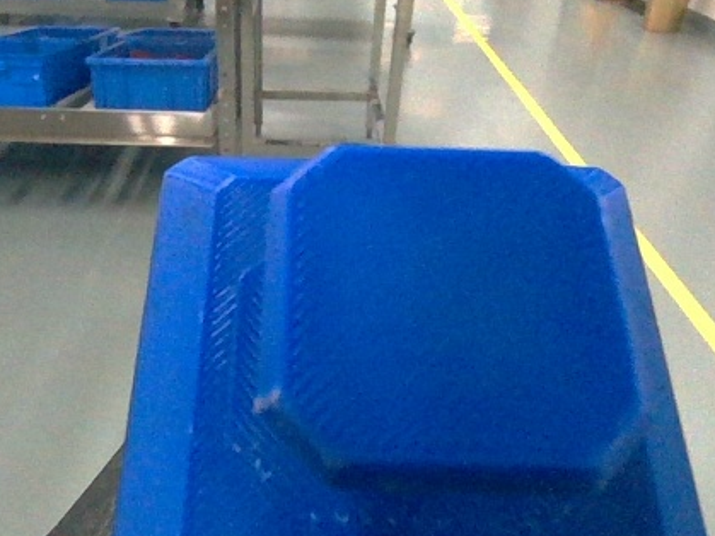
Q1. Straight-line distance, the surface at [135, 408] to the surface at [180, 168]?
A1. roughly 2.4cm

Q2. How far from the camera would you say the surface at [135, 408] is?
A2. roughly 6.4cm

Q3. How far away from the viewer does the surface at [255, 431] sit?
A3. roughly 6.4cm

